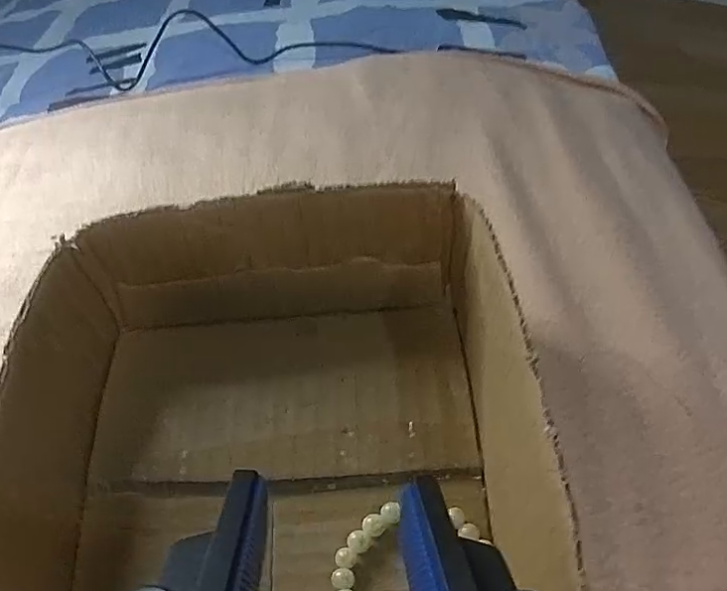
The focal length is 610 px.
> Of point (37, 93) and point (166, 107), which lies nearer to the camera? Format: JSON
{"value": "point (166, 107)"}
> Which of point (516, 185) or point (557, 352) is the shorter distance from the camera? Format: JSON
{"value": "point (557, 352)"}
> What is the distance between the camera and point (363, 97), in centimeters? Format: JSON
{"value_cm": 38.6}
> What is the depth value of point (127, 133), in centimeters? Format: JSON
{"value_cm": 38.5}
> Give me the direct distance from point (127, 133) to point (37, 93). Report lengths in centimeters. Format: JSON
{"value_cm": 19.5}
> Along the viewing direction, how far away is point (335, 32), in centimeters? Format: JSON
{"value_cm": 49.4}
